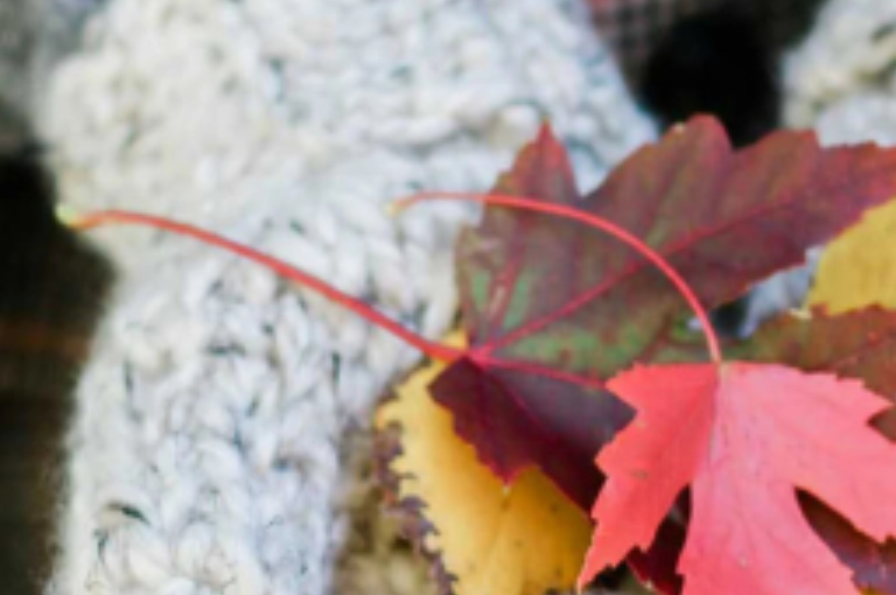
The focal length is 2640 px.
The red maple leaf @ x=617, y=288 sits 18in from the camera.
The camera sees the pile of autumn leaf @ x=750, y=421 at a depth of 17in.
